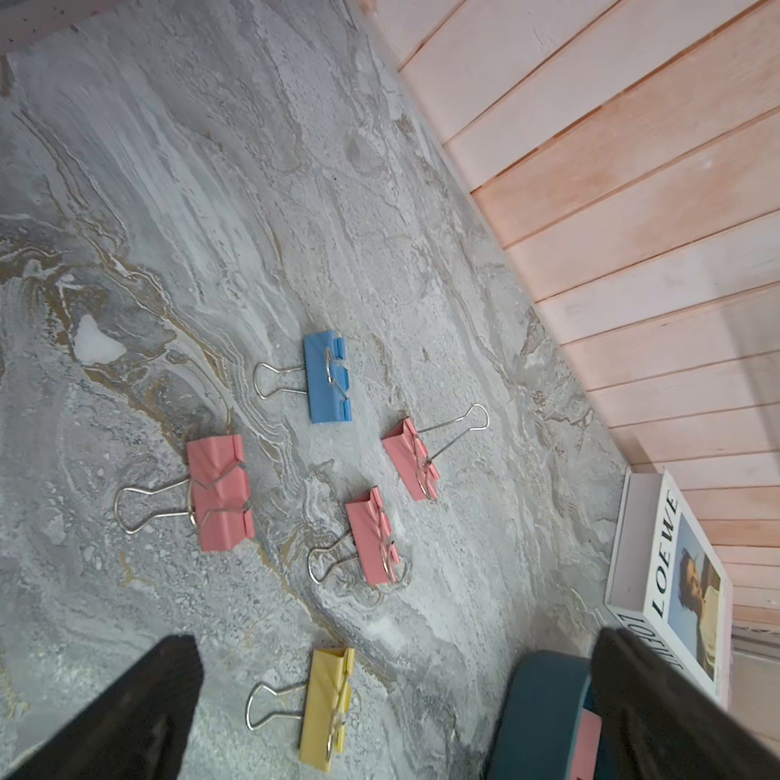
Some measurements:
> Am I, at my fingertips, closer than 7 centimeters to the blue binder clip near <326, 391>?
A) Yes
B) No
B
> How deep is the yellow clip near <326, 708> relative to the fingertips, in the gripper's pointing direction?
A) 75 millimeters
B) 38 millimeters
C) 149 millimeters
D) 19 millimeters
A
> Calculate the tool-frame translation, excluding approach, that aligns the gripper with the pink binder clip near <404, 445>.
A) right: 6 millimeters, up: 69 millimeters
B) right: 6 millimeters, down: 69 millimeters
B
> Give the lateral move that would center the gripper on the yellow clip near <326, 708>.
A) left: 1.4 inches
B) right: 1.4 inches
A
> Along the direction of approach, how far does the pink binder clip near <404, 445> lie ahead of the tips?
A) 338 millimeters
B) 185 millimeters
B
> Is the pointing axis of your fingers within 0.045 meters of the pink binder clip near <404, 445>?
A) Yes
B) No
B
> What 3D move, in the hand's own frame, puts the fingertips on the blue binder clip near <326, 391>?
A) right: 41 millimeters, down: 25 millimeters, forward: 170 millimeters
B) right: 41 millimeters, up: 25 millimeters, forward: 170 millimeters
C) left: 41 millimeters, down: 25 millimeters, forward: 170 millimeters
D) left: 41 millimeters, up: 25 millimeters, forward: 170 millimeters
C
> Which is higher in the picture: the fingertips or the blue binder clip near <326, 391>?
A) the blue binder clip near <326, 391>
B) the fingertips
A
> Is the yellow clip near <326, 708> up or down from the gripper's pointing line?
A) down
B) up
A
